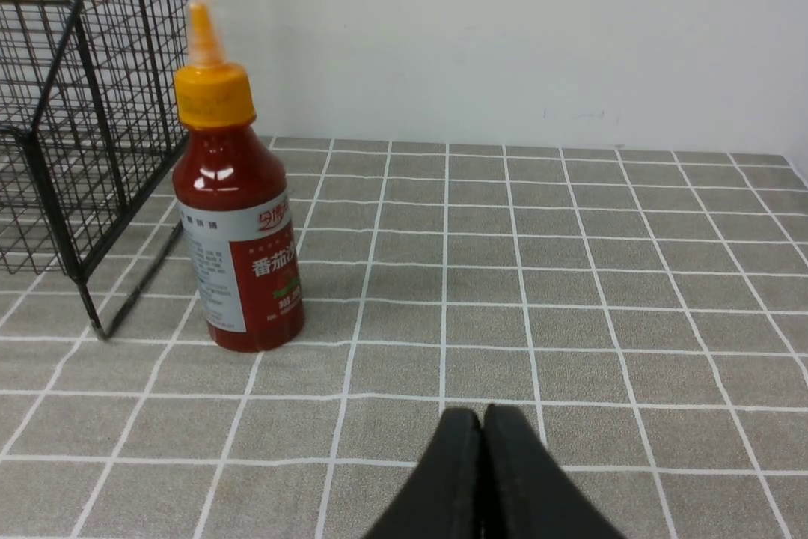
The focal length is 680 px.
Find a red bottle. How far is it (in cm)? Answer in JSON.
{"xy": [227, 173], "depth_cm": 31.5}
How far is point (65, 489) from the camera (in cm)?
29.7
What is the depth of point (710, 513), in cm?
30.9
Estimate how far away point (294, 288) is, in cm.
37.4
